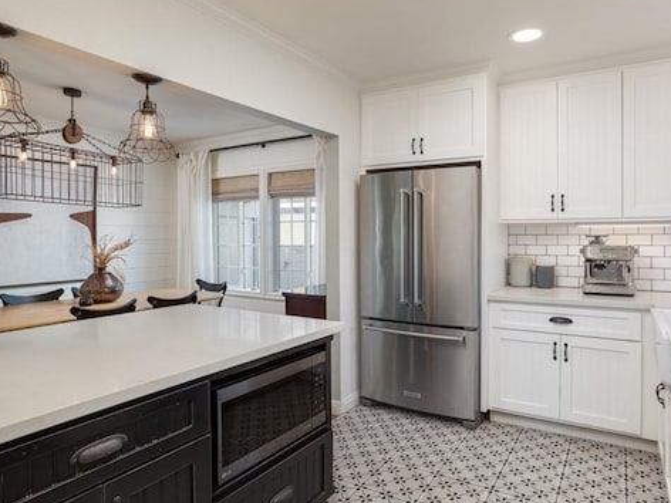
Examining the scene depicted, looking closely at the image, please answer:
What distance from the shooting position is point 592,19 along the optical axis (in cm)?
223

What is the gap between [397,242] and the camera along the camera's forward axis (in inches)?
122

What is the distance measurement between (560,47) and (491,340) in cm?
198

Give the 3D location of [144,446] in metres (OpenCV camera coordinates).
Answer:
(-0.55, 0.56, 1.31)

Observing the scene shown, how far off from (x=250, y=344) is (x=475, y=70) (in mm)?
2386

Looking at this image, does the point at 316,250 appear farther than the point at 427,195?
Yes

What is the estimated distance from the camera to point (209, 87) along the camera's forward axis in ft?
7.38

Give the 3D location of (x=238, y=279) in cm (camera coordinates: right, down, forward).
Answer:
(-117, 33, 540)

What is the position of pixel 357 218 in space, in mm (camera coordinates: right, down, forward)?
(185, -267, 3405)

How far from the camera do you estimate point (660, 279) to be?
9.38 feet

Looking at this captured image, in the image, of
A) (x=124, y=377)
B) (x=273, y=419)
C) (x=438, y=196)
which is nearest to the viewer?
(x=124, y=377)

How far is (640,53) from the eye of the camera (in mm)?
2596

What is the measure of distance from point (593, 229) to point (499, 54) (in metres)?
1.46

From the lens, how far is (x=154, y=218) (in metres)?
5.62

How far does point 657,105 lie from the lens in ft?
8.41

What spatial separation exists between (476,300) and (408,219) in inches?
28.9

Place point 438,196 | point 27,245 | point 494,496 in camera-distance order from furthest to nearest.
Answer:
point 27,245 > point 438,196 > point 494,496

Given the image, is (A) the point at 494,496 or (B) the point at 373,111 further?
(B) the point at 373,111

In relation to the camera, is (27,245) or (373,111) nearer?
(373,111)

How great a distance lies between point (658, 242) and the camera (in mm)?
2853

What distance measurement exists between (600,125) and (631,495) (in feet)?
7.23

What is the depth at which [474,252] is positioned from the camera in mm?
2836

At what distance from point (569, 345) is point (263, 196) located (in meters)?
3.50
